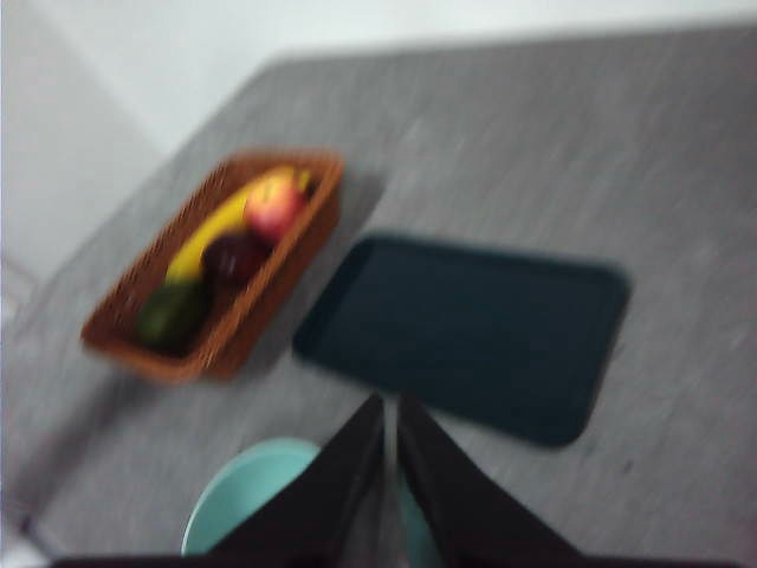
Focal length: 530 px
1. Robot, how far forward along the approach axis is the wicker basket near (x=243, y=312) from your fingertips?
approx. 32.8 centimeters
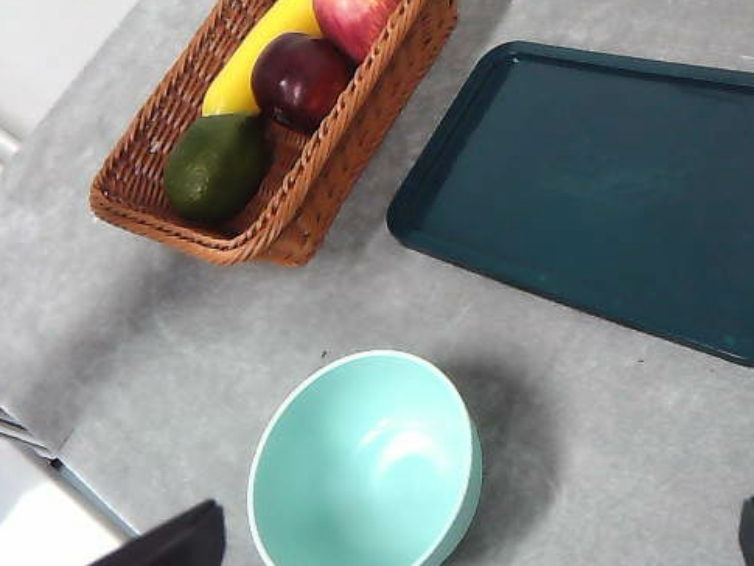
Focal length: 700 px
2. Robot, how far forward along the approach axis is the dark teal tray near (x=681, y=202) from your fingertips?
approx. 28.1 centimeters
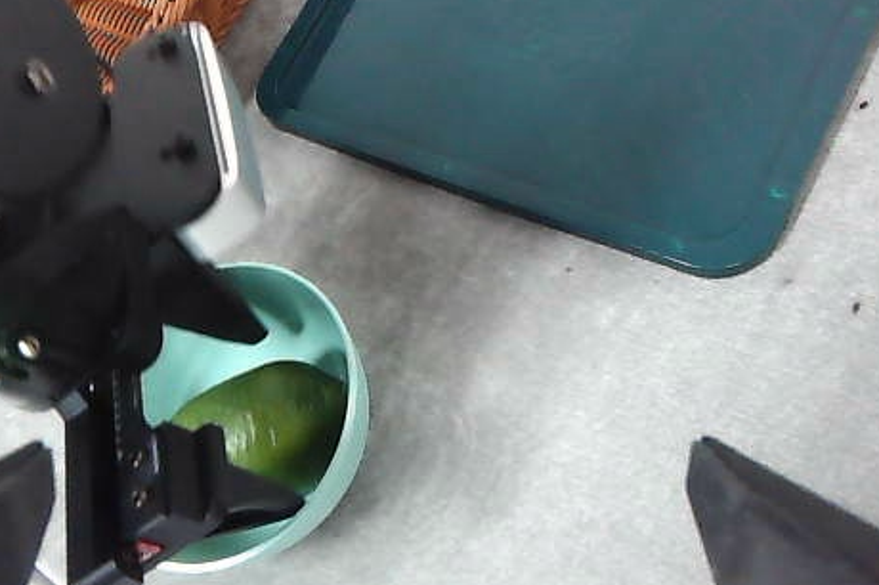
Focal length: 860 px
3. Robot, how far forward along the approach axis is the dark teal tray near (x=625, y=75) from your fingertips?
approx. 27.8 centimeters
